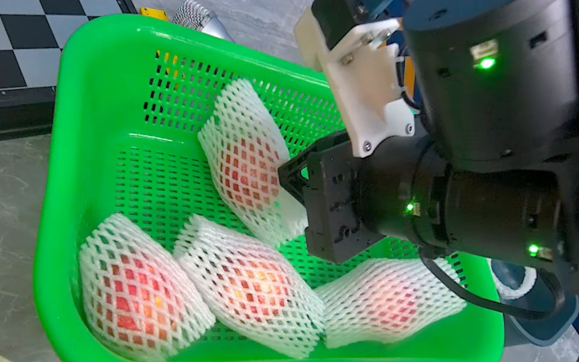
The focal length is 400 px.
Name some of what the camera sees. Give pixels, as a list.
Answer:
- dark bin [560, 317]

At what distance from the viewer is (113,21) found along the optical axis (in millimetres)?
307

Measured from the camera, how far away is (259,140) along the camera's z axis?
0.346 m

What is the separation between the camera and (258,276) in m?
0.289

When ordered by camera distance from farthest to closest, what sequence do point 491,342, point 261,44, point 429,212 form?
point 261,44 → point 491,342 → point 429,212

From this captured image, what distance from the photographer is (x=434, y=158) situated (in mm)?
218

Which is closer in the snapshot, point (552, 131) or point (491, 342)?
point (552, 131)

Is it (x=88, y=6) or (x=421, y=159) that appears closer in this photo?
(x=421, y=159)

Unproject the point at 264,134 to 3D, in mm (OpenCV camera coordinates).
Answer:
(-23, -35, 348)

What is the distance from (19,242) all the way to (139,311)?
4.82 inches

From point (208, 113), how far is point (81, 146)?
0.508ft

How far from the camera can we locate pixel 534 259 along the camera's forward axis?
0.181 m

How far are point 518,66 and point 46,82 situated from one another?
325 mm

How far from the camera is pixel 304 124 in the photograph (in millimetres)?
429

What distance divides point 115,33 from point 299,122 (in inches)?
7.43

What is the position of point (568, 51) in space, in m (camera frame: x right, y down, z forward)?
(0.089, -0.038, 0.145)

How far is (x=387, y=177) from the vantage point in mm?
233

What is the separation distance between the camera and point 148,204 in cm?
34.8
